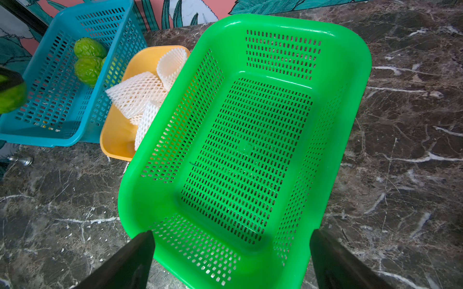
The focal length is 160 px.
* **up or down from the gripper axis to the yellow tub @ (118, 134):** down
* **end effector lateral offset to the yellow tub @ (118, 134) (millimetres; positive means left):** 247
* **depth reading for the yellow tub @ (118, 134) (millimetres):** 357
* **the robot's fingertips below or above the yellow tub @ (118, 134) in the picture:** below
